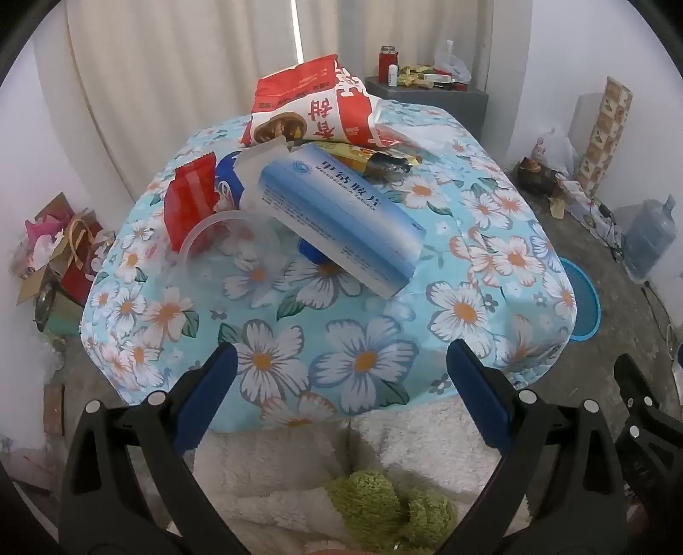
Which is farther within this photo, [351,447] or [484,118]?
[484,118]

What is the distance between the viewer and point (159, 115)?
0.86 metres

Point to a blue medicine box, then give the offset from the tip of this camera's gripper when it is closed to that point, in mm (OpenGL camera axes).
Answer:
(337, 218), offset (-3, 71, -43)

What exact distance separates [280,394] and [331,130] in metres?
0.23

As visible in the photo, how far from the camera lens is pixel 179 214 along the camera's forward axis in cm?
19.0

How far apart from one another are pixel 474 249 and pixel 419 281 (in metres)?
0.07

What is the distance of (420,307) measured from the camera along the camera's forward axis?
20.1 cm

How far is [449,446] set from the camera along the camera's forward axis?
182 millimetres

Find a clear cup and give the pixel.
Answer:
[222,239]

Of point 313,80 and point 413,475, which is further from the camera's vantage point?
point 313,80

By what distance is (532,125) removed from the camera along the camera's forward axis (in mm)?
957

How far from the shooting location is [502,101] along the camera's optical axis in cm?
96.0

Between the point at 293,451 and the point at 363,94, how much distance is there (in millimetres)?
331

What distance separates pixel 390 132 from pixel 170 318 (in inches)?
12.27

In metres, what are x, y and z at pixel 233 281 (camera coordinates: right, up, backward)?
(-0.101, -0.008, -0.228)

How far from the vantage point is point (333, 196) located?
0.601 feet

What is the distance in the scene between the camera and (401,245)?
0.19m

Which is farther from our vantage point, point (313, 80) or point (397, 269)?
point (313, 80)

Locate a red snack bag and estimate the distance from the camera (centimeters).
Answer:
[312,103], 21.7 centimeters

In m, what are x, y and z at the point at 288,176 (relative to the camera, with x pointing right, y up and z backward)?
(-0.038, 0.067, -0.174)
